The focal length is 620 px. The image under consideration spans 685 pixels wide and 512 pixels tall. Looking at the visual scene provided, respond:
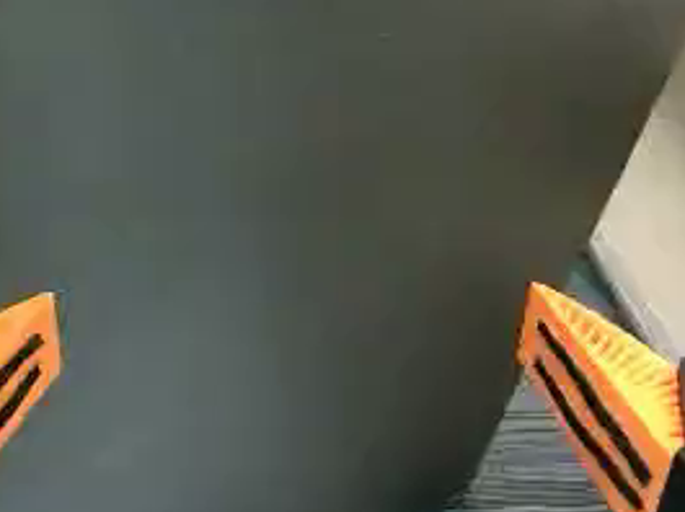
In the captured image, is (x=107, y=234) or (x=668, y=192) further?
(x=668, y=192)

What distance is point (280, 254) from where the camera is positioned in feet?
1.34

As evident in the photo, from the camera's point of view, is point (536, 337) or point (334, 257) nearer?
point (536, 337)

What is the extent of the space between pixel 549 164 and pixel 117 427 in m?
0.40

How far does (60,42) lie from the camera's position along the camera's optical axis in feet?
0.77

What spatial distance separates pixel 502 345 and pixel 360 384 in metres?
0.24

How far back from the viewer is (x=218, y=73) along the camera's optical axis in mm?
287

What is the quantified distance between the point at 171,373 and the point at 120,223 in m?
0.14

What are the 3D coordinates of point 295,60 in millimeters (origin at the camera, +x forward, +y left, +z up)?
(310, 24, 102)

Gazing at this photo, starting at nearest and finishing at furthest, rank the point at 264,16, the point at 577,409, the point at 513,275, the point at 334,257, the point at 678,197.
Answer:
the point at 577,409, the point at 264,16, the point at 334,257, the point at 513,275, the point at 678,197

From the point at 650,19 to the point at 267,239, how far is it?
0.35 metres

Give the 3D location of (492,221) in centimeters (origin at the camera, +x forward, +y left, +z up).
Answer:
(55.2, -12.8, 3.3)

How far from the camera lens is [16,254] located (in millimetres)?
290

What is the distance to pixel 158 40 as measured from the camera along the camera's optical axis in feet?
0.84

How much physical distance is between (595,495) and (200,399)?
90.2 cm

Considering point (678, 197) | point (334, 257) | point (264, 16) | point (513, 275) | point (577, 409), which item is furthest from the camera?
point (678, 197)

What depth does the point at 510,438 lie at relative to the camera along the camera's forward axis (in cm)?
119.2

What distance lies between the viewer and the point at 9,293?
0.30m

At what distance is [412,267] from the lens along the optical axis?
52.2 cm

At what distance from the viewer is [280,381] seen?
0.52 metres

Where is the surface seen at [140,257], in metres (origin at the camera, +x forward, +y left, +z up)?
(0.338, 0.113, 0.000)

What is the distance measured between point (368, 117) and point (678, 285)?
3.710 ft

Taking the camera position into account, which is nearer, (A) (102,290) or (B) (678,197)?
(A) (102,290)
